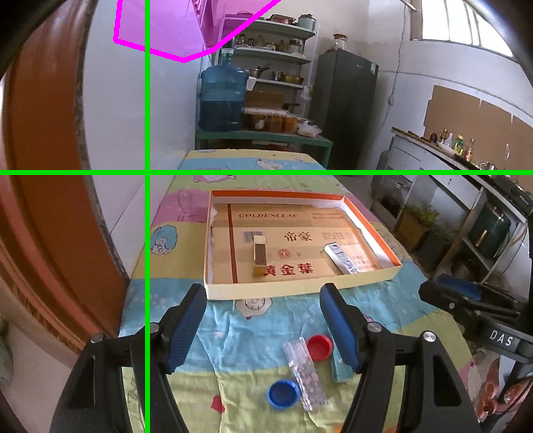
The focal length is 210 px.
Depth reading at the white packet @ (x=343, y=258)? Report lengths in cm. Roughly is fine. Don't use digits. Thirty centimetres.
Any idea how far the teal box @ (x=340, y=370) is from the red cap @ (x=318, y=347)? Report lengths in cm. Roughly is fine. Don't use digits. Four centimetres.
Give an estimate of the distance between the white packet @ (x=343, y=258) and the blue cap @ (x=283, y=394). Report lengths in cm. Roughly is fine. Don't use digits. Twenty-two centimetres.
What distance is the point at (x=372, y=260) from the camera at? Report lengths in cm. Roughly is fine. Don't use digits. Thirty-three centimetres.
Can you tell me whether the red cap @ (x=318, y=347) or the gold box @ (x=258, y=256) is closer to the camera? The red cap.
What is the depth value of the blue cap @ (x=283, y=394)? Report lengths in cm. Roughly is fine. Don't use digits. Fifteen centimetres.
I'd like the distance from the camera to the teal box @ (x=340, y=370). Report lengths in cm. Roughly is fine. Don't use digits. Seventeen centimetres.
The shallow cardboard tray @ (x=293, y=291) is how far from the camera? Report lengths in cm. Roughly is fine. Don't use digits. Twenty-five centimetres.
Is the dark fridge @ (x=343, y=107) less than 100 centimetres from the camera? No.
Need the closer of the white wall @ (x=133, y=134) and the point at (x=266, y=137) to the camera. The white wall @ (x=133, y=134).
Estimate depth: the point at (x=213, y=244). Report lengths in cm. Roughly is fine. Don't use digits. Thirty-one centimetres.
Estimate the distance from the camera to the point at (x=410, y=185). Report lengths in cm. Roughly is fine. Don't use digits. One hundred twenty-two centimetres.
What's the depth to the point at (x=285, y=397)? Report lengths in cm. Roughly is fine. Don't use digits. Fifteen centimetres.
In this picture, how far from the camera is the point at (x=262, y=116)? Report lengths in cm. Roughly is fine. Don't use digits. One hundred five centimetres.
